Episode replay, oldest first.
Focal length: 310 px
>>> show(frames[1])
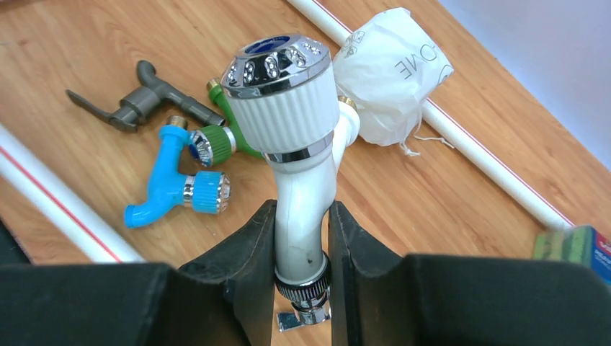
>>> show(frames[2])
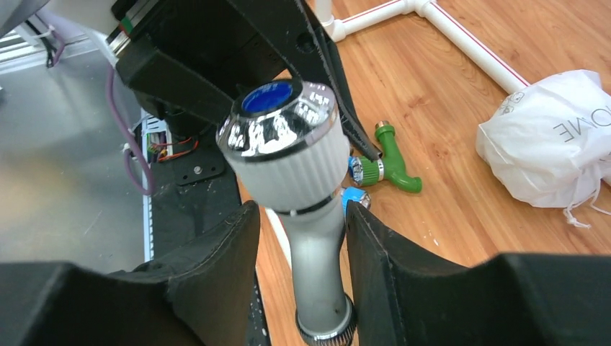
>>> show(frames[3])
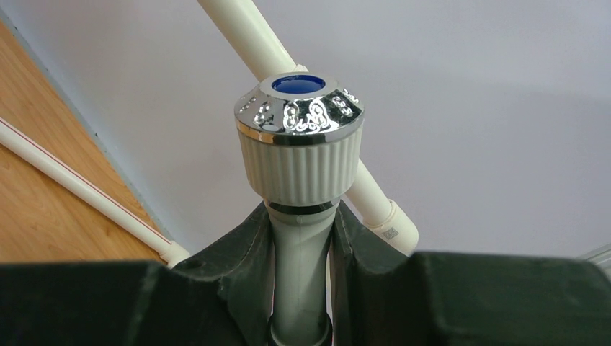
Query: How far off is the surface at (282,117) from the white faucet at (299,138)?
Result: 0.8 cm.
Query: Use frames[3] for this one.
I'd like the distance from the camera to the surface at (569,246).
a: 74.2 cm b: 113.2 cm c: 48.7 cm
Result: c
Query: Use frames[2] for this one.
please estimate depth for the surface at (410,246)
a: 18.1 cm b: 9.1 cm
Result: b
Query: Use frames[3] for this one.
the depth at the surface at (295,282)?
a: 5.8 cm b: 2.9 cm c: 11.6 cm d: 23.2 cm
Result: c
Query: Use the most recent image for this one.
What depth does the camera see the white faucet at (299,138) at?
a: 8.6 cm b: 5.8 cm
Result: a
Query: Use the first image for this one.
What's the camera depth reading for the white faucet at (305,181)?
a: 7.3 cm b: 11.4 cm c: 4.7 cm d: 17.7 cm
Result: b
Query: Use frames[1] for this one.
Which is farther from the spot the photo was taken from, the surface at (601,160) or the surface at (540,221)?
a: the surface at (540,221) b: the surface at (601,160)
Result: b
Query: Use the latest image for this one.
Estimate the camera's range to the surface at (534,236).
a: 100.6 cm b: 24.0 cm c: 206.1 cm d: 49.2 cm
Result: d
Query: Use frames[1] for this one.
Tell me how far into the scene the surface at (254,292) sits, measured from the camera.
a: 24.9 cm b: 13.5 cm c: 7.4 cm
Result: c
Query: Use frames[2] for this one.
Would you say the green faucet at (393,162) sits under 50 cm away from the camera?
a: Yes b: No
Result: a
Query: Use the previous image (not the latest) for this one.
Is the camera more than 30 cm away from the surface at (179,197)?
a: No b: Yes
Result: b
